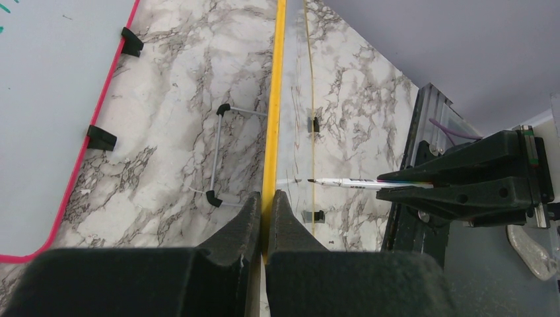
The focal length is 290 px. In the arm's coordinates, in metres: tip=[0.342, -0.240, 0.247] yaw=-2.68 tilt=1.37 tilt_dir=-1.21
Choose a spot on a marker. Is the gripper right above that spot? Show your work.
Marker: pixel (349, 183)
Going straight down, the gripper lands at: (189, 259)
Error right in the picture ≈ 0.129 m
Error up in the picture ≈ 0.066 m
Picture right, in the arm's axes = (cos(yaw), sin(yaw)) = (cos(-2.68), sin(-2.68)) = (-0.895, -0.445)
Picture up, in the arm's axes = (-sin(yaw), cos(yaw)) = (0.445, -0.895)
Move = error right × picture right + error up × picture up = 0.129 × (-0.895, -0.445) + 0.066 × (0.445, -0.895) = (-0.086, -0.116) m
New position = tip + move = (0.342, -0.240) + (-0.086, -0.116) = (0.256, -0.356) m
Distance to move = √((-0.086)² + (-0.116)²) = 0.144 m
Lined up (within 0.02 m)? 0.144 ≥ 0.02, so no
